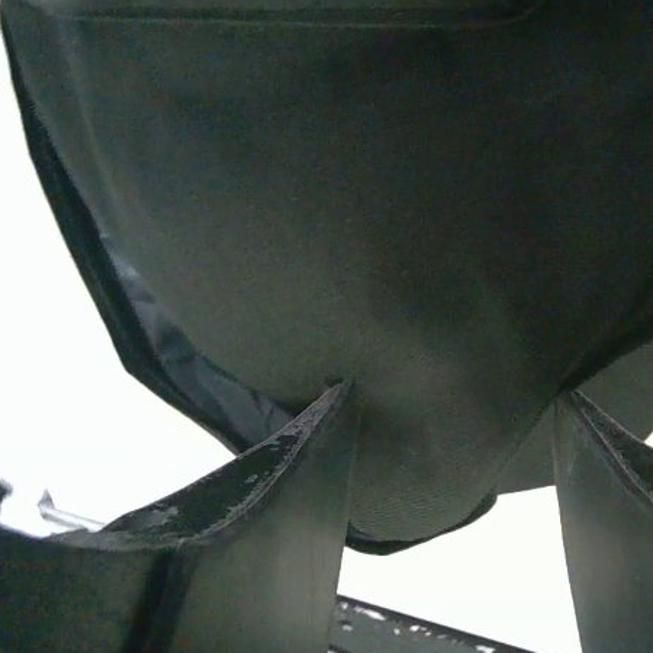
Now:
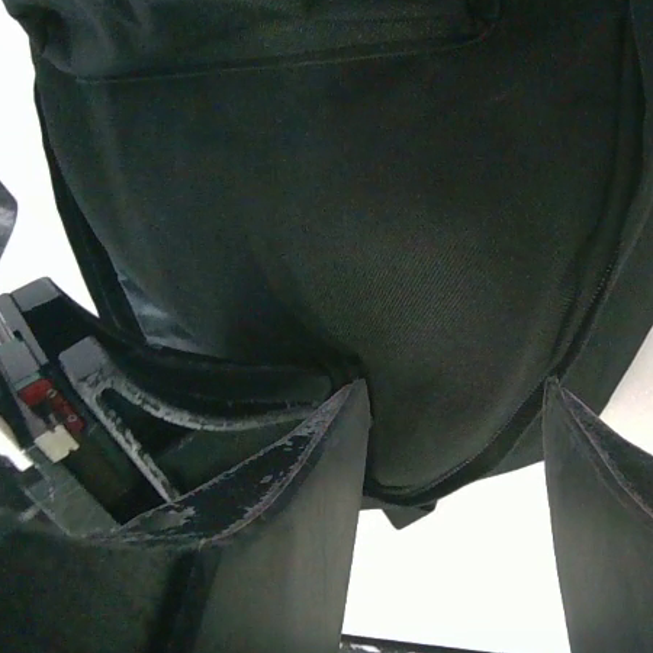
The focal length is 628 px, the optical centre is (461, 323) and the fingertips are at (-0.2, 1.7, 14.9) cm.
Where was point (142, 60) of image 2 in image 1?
out of view
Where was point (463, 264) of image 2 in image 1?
[492, 279]
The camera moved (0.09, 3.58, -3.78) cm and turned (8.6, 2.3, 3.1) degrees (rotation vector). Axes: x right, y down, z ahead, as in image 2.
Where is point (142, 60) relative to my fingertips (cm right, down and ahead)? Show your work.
Same point in image 1: out of view, so can't triangulate
Depth by eye ≈ 23.8 cm
Right of the camera ≈ -12.2 cm
Down from the camera ≈ -10.1 cm
From the fingertips = (right, down, depth) - fingertips = (-12.2, -10.1, 23.8) - (-0.2, 1.7, 14.9) = (-12.0, -11.8, 8.9) cm
Would the fingertips close on that exact spot? no
